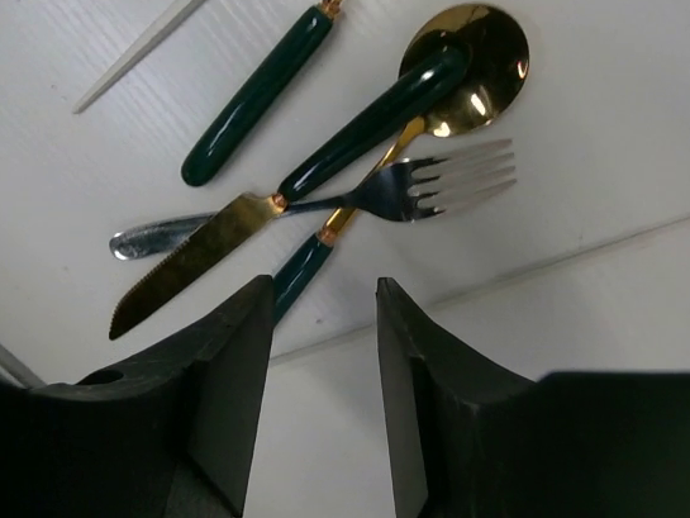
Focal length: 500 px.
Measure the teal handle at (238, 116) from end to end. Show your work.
Real size ≈ 8.1 cm
Edge pixels: (186, 183), (322, 13)
Apparent size = sqrt((322 - 186)^2 + (183 - 13)^2) = 218 px
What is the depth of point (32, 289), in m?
0.227
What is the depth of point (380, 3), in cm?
17.0
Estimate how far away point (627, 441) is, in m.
0.031
